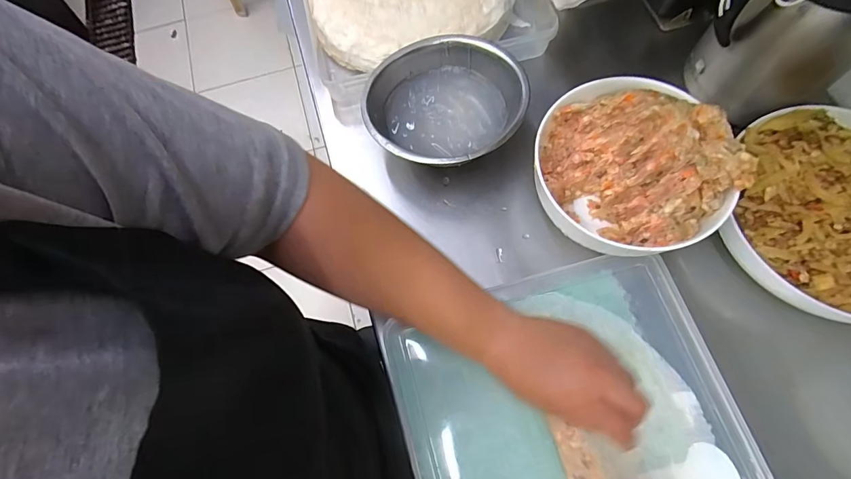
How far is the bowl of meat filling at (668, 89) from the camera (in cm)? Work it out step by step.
Edge pixels: (535, 190), (739, 190)
Real size: about 20.4 cm
Size in the image = 739 - 535 = 204 px
Focal length: about 410 px
Depth = focal length * real size / size in the image = 410 * 20.4 / 204 = 41.0 cm
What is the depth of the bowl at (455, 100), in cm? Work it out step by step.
Edge pixels: (361, 100), (529, 100)
Real size: about 19.2 cm
Size in the image = 529 - 361 = 168 px
Depth = focal length * real size / size in the image = 410 * 19.2 / 168 = 46.9 cm
